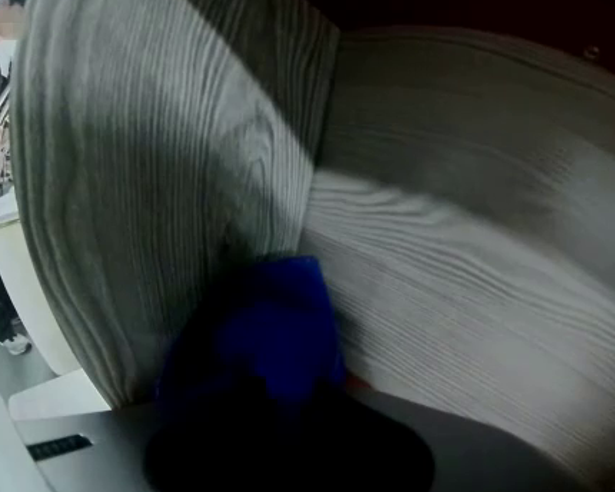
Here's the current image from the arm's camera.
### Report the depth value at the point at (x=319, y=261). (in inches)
5.5

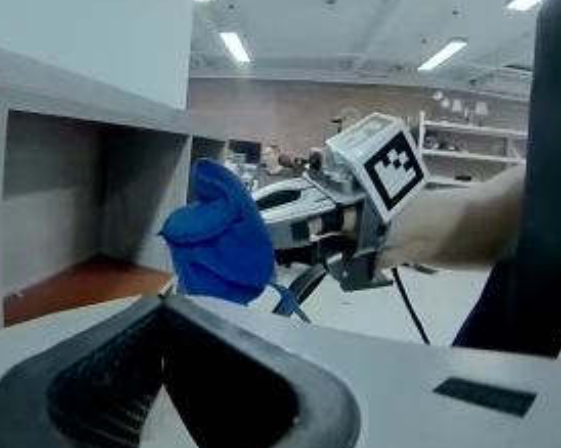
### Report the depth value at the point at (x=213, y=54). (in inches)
150.0

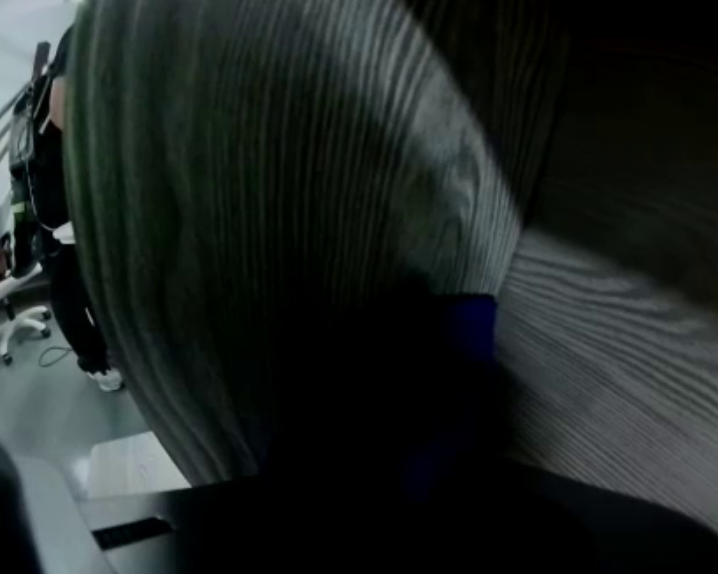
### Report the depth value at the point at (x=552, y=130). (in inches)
3.1

